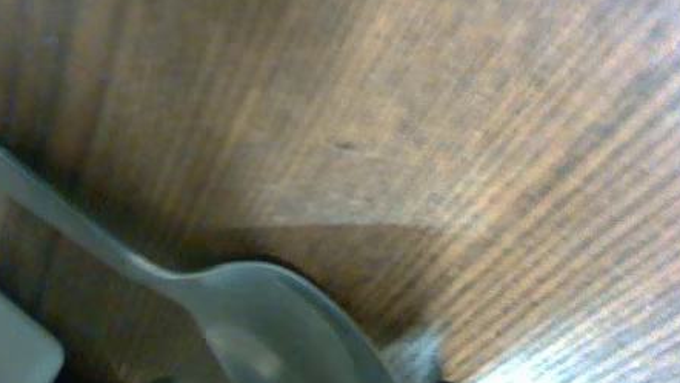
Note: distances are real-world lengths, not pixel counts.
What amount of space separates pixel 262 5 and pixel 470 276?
56 millimetres

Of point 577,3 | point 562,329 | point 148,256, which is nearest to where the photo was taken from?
point 577,3

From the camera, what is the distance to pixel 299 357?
0.10 meters

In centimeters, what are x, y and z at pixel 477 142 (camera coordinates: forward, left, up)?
(7.7, -2.0, 0.7)

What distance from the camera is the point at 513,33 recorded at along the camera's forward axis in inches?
2.75

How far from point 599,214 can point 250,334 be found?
6.9 centimetres

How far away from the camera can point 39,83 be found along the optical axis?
0.328 feet

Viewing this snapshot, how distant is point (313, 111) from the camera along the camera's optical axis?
84 mm

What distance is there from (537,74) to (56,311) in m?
0.13

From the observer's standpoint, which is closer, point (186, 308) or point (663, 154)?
point (663, 154)

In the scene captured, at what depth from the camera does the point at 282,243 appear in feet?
0.32

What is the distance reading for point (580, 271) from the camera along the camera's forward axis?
0.08m

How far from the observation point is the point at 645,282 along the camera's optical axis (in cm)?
7.8

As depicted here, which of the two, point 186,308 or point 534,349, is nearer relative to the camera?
point 534,349

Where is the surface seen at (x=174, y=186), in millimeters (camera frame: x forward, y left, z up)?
(100, 34, 1)

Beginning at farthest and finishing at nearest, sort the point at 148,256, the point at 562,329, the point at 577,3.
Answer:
the point at 148,256
the point at 562,329
the point at 577,3

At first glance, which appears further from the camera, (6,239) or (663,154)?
(6,239)

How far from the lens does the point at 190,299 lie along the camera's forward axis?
0.11 metres

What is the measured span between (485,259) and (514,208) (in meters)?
0.01

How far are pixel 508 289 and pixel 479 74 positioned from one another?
37 mm

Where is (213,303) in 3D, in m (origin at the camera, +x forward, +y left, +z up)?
(0.107, 0.028, -0.025)

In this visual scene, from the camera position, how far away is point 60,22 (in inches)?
3.61
